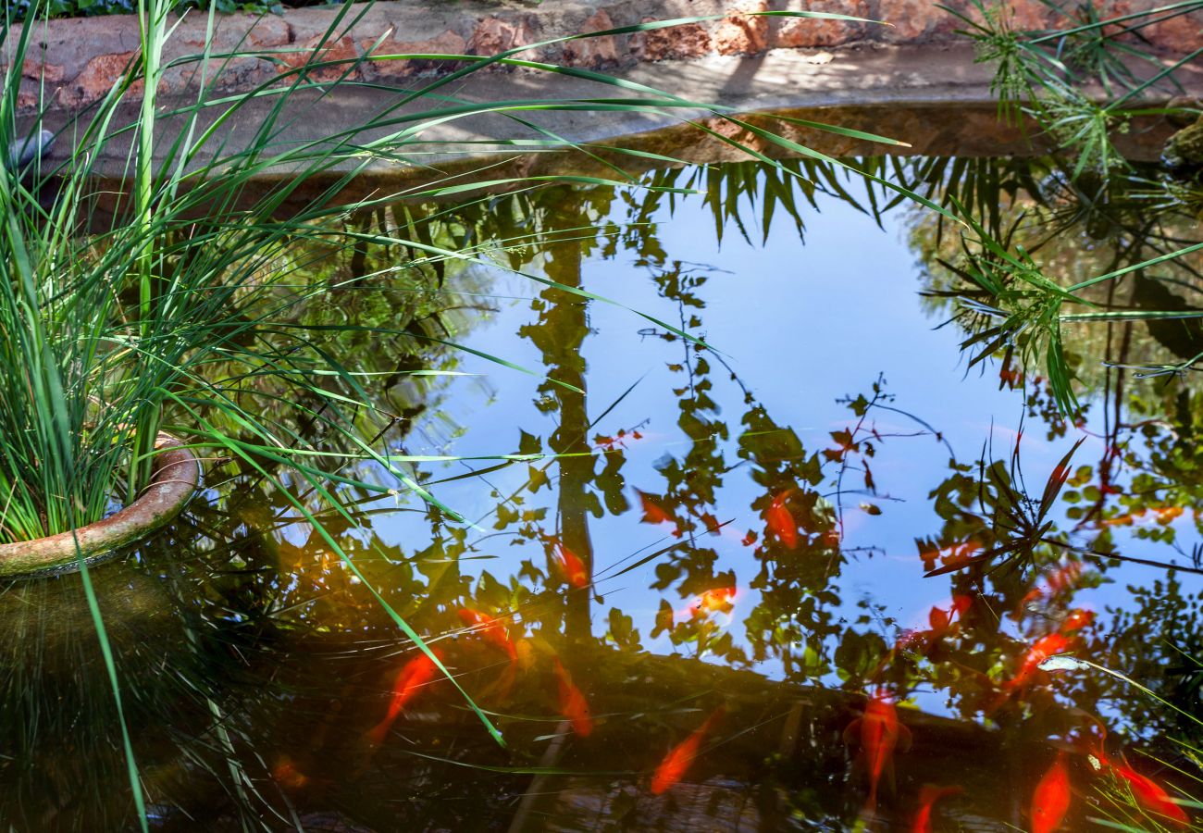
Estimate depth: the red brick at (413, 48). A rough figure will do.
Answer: Around 132 inches.
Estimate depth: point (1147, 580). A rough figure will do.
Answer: Around 67 inches.
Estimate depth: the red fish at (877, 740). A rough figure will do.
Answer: Around 60 inches.
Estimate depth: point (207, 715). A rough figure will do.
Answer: Around 61 inches.
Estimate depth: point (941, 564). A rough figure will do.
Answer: Around 68 inches.
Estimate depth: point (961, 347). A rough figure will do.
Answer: Around 84 inches.
